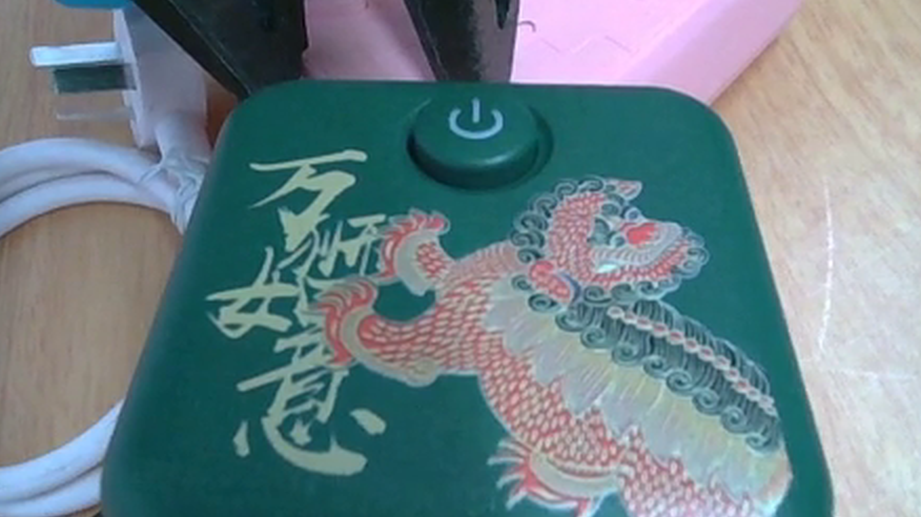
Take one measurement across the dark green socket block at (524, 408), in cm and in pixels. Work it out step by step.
Real size ≈ 5.4 cm
Endpoints: (125, 408), (808, 408)
Size in the image = 808 - 125 = 683 px
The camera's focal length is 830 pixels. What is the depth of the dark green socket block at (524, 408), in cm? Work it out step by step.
Distance = focal length × real size / size in the image = 830 × 5.4 / 683 = 6.6 cm
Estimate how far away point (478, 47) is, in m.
0.120
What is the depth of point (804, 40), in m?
0.211
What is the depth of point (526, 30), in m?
0.164
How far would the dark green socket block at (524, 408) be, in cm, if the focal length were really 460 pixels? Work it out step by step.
Distance = focal length × real size / size in the image = 460 × 5.4 / 683 = 3.6 cm
